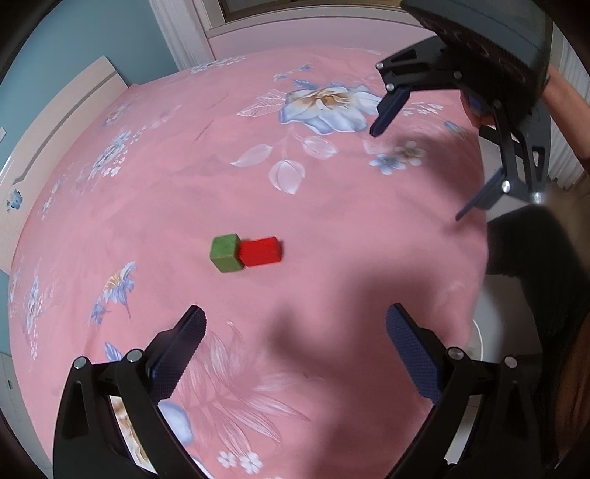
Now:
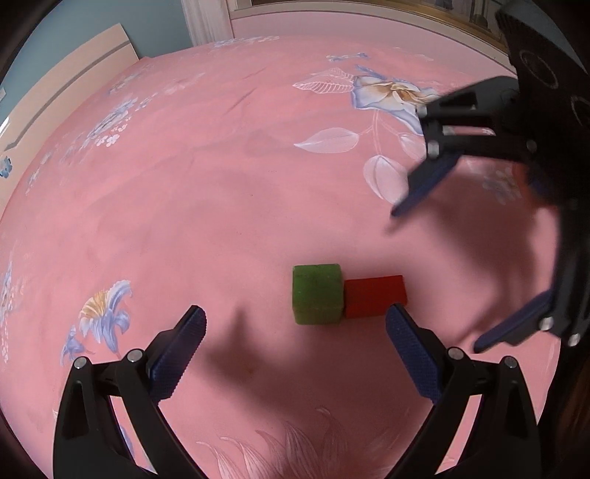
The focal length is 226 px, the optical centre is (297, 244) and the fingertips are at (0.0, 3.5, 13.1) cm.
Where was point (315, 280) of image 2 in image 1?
[222, 243]
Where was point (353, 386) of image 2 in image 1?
[247, 308]
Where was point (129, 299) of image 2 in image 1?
[135, 271]
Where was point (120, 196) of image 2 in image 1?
[125, 212]
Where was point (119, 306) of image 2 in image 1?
[128, 277]
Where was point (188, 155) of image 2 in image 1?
[167, 179]
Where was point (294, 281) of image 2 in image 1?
[212, 245]
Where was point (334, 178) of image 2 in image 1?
[250, 182]
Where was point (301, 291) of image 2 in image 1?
[214, 250]
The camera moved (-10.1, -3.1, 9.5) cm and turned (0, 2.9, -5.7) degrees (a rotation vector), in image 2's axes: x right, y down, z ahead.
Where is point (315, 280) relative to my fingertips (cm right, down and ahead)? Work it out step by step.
In image 1: (222, 243)
Lens distortion: small
With the camera's turn undone = (222, 243) rotated by (0, -2.9, 5.7) degrees = (210, 235)
Shift in x = 210 − 315 = -105 px
Pixels from centre = 210 − 297 = -87 px
Depth = (focal length × move right − pixels from centre × move ahead) / shift = (226 × (-10.1) − (-87) × 9.5) / (-105) = (-2282.6 − (-826.5)) / (-105) = -1456.1 / (-105) = 13.9 cm
Right of the camera = (x − centre x) × depth / focal length = (315 − 297) × 13.9 / 226 = 1.1 cm
Down from the camera = (y − centre y) × depth / focal length = (280 − 244) × 13.9 / 226 = 2.2 cm
From the fingertips = (right, down, depth) − fingertips = (1.1, 2.2, 13.9) − (0.0, 3.5, 13.1) = (1.1, -1.3, 0.8) cm
Between the fingers? maybe
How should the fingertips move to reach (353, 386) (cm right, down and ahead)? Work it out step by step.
In image 1: (247, 308)
Lens distortion: too large to triangulate
Estimated depth ≈ 11.7 cm
Right of the camera ≈ 3.5 cm
Down from the camera ≈ 8.8 cm
From the fingertips = (right, down, depth) − fingertips = (3.5, 8.8, 11.7) − (0.0, 3.5, 13.1) = (3.5, 5.3, -1.4) cm
Between the fingers? no
